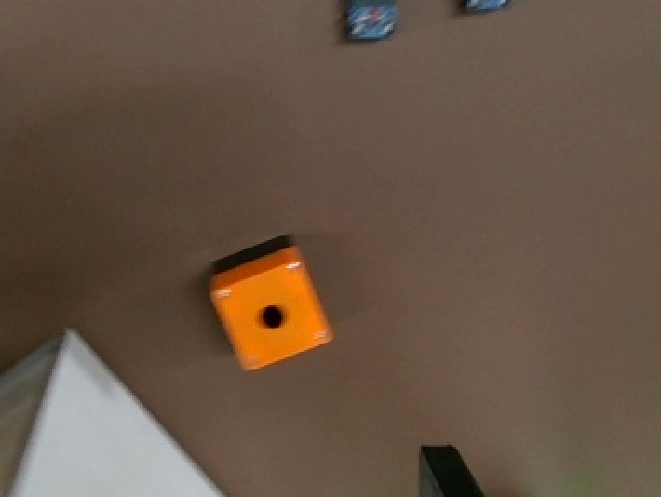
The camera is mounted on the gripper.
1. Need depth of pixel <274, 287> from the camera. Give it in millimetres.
approximately 572 mm
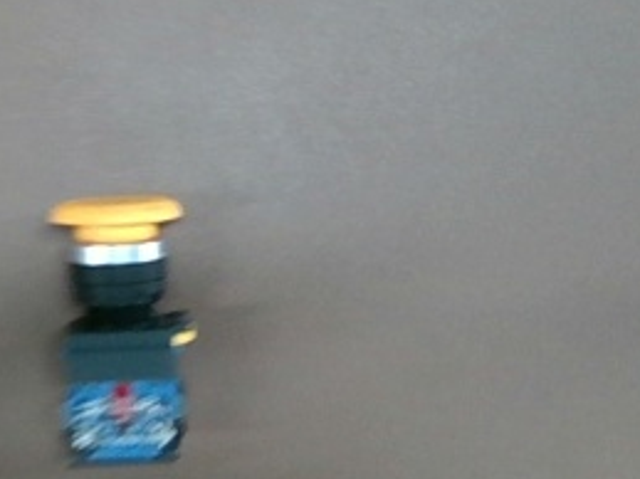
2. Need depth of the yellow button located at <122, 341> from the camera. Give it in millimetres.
approximately 283 mm
